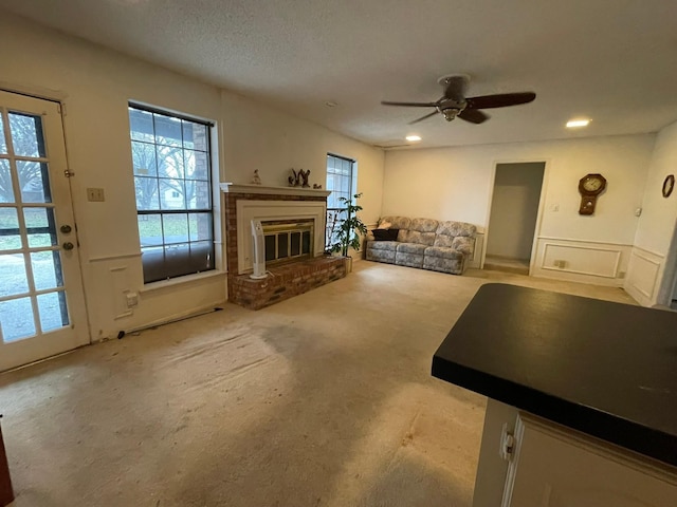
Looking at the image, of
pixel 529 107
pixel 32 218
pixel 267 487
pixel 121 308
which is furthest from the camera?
pixel 529 107

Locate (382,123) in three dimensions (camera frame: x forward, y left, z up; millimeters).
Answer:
(4484, -648, 1930)

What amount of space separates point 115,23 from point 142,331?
97.3 inches

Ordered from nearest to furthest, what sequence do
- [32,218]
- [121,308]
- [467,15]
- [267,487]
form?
[267,487]
[467,15]
[32,218]
[121,308]

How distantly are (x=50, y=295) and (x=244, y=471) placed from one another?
7.11 feet

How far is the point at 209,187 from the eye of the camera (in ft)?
11.4

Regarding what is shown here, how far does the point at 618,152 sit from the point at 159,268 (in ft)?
22.0

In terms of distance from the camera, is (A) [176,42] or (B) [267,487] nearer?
(B) [267,487]

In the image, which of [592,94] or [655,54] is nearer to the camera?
[655,54]

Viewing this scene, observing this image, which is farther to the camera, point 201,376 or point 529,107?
point 529,107

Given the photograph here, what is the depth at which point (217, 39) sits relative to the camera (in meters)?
2.28

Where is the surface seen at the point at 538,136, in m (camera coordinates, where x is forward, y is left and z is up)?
(5.05, -3.34, 1.95)

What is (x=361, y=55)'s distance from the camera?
2.46 m

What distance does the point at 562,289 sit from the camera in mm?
4715

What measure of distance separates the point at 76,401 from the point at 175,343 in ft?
2.59

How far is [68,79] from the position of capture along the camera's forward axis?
90.9 inches

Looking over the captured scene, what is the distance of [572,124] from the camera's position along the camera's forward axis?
4.17m

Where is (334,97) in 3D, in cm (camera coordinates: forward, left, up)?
(350, 4, 180)

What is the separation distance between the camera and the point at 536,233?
5.57 metres

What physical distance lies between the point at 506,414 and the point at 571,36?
8.51 feet

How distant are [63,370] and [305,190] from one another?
10.7 feet

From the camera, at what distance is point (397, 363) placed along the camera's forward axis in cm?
248

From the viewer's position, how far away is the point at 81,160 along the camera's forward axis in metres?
2.43
